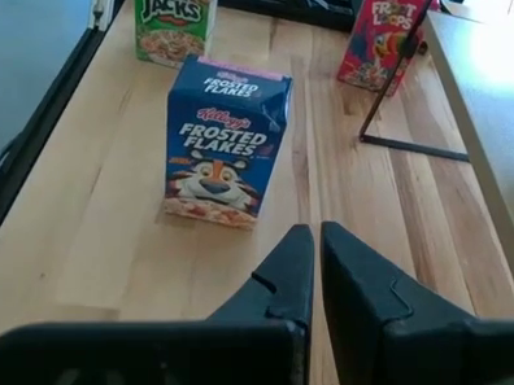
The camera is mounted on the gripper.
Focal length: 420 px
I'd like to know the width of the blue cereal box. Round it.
about 7 cm
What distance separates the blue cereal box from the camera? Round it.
about 25 cm
